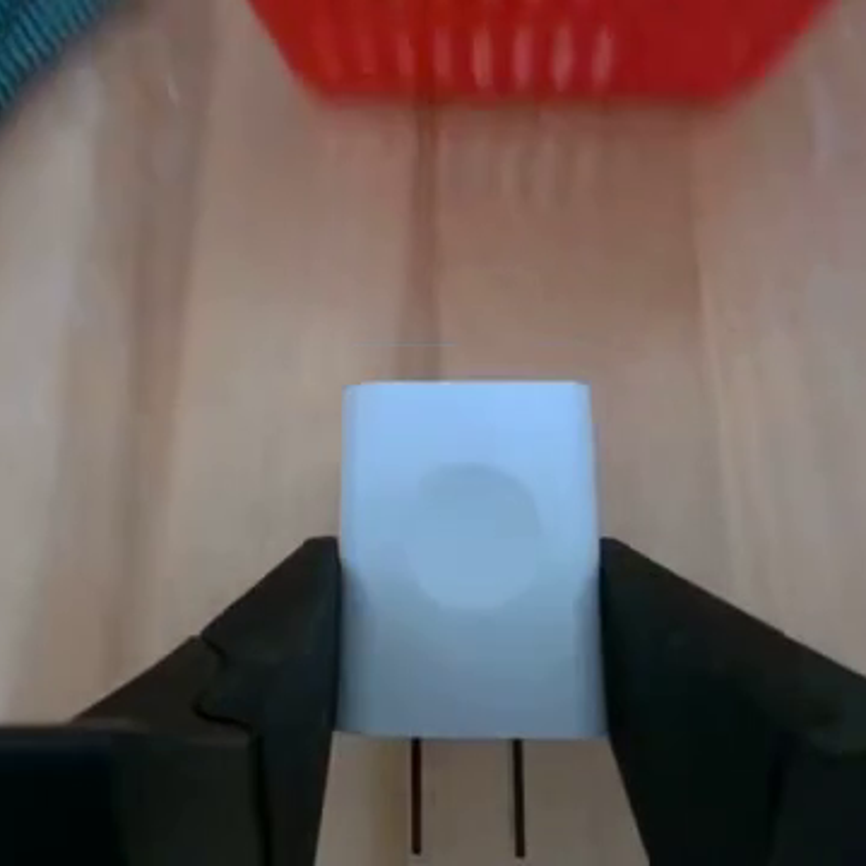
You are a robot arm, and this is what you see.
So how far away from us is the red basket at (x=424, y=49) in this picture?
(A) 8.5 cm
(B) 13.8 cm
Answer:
(B) 13.8 cm
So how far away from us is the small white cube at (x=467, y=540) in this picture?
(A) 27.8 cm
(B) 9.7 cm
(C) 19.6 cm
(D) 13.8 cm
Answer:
(B) 9.7 cm
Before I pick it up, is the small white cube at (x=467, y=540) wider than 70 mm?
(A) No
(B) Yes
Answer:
(A) No
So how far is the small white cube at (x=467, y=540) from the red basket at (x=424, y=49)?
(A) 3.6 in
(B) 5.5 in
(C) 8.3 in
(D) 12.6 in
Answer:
(A) 3.6 in
